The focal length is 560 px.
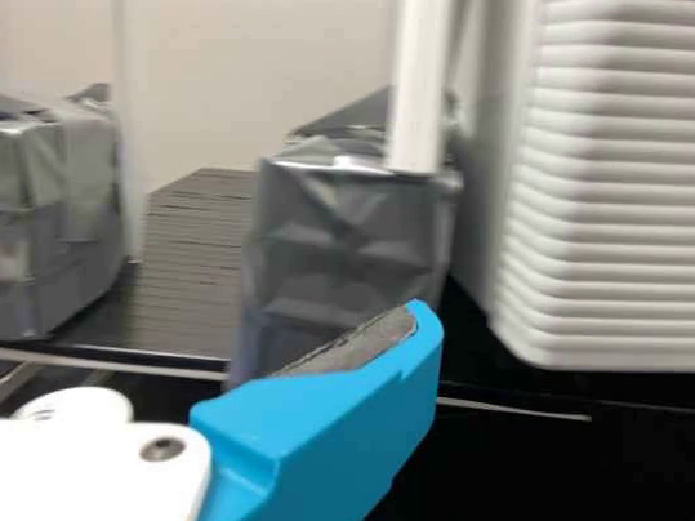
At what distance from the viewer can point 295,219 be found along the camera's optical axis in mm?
238

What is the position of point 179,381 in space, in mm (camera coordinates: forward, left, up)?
(322, 95, -69)

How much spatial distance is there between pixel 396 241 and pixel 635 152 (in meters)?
0.093

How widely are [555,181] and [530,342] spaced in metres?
0.065

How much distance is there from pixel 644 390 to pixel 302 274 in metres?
0.188

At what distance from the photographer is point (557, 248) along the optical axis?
21.2 cm

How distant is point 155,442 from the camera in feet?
0.216

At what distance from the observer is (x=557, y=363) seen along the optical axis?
224 mm

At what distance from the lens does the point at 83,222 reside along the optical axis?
326 millimetres

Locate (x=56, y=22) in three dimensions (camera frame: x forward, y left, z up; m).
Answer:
(0.857, 0.444, 0.364)

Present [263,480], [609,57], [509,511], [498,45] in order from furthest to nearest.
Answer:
1. [509,511]
2. [498,45]
3. [609,57]
4. [263,480]

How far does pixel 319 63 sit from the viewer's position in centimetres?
81.2

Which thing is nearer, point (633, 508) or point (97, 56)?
point (633, 508)

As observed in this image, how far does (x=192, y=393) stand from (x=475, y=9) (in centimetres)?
26.0

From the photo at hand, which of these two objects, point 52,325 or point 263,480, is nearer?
point 263,480

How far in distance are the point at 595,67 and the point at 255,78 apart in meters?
0.702

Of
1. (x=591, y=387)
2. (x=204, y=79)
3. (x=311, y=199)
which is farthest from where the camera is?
(x=204, y=79)

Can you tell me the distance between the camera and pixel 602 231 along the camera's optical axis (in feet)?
0.682

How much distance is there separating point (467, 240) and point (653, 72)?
123mm

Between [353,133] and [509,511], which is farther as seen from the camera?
[509,511]

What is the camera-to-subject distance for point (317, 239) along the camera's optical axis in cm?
23.9

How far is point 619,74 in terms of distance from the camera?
19.0 cm

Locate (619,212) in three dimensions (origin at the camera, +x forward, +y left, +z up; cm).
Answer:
(20.6, -9.8, 1.8)
